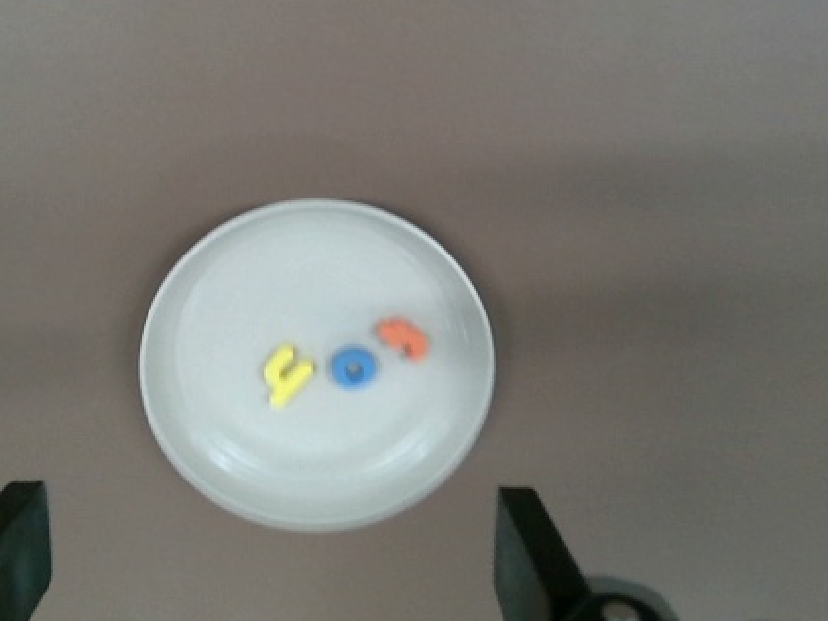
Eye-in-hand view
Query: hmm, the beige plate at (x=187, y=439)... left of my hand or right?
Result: Looks like left.
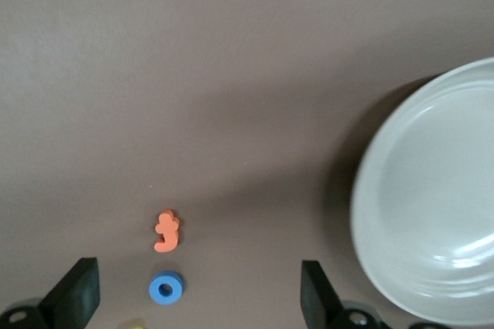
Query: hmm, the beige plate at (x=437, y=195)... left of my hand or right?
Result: Looks like right.
